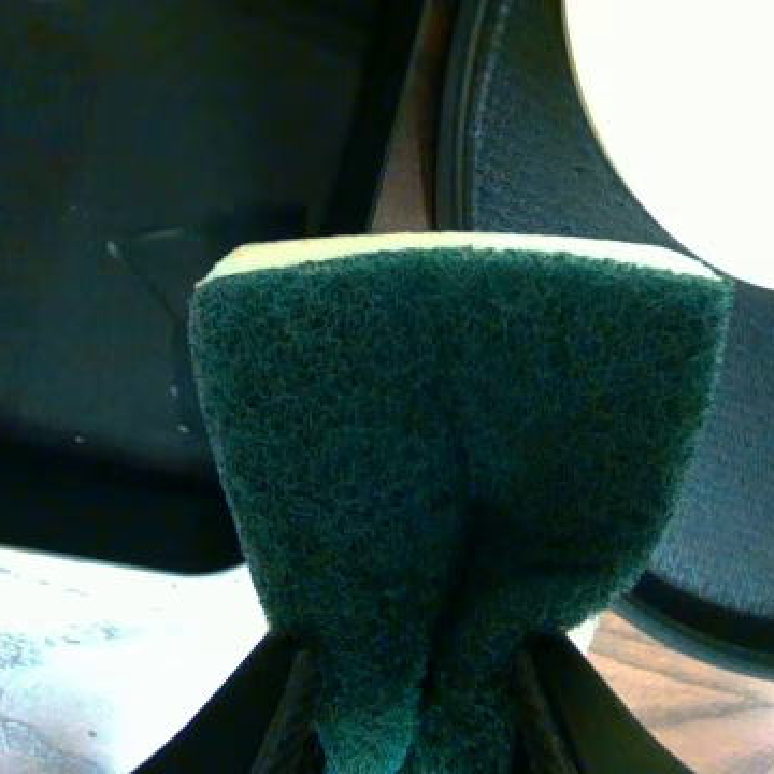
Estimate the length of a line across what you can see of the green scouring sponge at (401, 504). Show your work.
Actual size ≈ 5.0 cm
Edge pixels: (231, 504), (671, 504)
Apparent size = 671 - 231 = 440 px
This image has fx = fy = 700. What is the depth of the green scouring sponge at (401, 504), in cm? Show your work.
Depth = focal length · actual size / apparent size = 700 · 5.0 / 440 = 8.0 cm
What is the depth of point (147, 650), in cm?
22.7
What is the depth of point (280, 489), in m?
0.077
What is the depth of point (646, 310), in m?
0.072
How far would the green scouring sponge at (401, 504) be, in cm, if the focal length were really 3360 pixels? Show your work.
Depth = focal length · actual size / apparent size = 3360 · 5.0 / 440 = 38.2 cm
